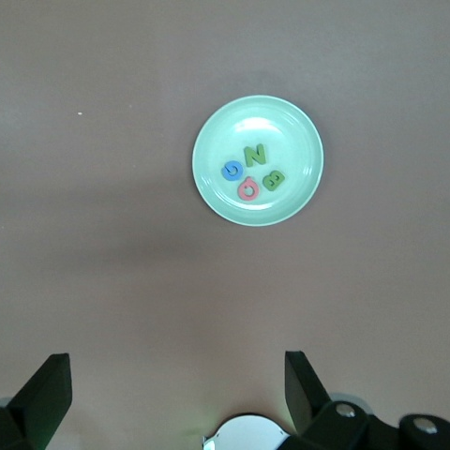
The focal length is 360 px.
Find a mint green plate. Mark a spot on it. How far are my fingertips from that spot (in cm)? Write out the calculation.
Where the fingertips would meet: at (178, 358), depth ≈ 16.4 cm
Mint green plate: at (257, 161), depth ≈ 57.4 cm
Ahead = object depth − fingertip depth = 57.4 − 16.4 = 41.0 cm
Right of the fingertips ≈ 9.8 cm
Down from the fingertips ≈ -16.2 cm
Straight-line distance = √(ahead² + right² + down²) = √(41.0² + 9.8² + (-16.2)²) = 45.2 cm
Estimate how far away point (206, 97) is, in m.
0.555
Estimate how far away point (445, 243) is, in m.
0.594
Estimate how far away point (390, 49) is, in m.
0.521
